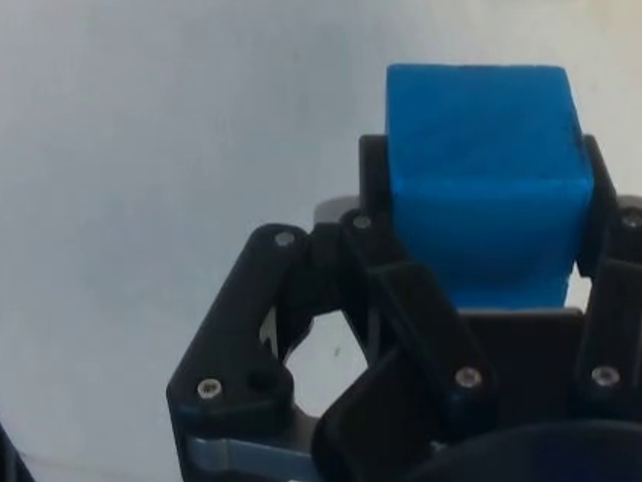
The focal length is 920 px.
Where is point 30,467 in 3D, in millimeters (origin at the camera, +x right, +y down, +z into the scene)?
(-196, 154, 628)

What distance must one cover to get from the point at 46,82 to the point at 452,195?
10.78 inches

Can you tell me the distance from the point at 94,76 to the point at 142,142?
0.037 m

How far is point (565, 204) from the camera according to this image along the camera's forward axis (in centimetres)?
18.9

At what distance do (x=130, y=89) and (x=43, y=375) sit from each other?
0.222 m

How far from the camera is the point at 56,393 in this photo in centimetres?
56.9

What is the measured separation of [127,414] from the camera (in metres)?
0.580

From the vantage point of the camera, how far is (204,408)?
0.149 m

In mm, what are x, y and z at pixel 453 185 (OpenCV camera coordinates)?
(27, -12, 190)

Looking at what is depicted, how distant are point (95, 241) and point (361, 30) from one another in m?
0.183

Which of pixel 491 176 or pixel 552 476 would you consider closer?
pixel 552 476

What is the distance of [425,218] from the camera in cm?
19.4

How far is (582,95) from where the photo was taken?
0.394 metres

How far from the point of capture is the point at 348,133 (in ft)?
1.373

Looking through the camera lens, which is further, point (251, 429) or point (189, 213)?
point (189, 213)

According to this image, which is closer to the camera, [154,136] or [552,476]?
[552,476]

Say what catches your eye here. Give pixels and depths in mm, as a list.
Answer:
- blue cube [485,182]: 189 mm

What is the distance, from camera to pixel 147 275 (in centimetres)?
49.1
